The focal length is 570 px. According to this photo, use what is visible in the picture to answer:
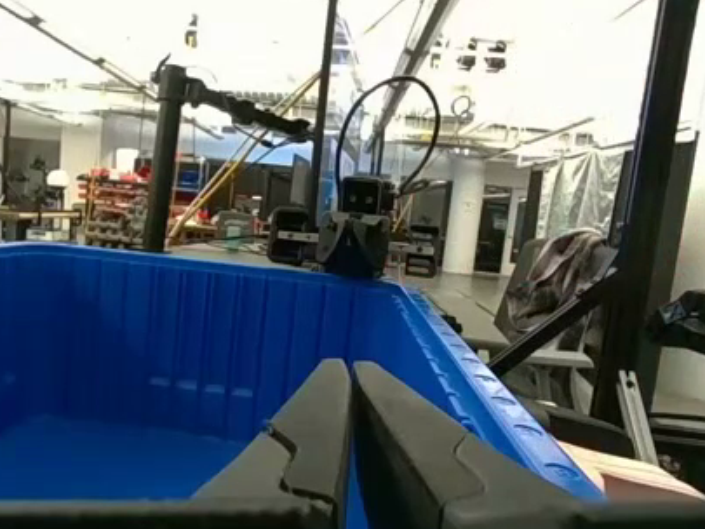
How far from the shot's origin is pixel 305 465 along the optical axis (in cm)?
6.4

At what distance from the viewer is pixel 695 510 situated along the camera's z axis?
37 millimetres

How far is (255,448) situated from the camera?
0.068 meters

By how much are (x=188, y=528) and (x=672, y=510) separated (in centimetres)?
3.0

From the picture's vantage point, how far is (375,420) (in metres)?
0.084

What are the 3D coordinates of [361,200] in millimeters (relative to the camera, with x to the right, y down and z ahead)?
(7, -64, 582)

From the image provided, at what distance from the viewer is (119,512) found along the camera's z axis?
0.033 meters

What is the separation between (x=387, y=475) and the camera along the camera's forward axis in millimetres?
79

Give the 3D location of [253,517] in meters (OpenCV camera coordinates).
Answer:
(-0.006, 0.016, 0.034)

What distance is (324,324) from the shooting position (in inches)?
17.47

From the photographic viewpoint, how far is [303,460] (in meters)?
0.065

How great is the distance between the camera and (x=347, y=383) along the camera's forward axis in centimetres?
9.2

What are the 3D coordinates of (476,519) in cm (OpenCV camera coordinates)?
(1.1, 2.4, 5.3)
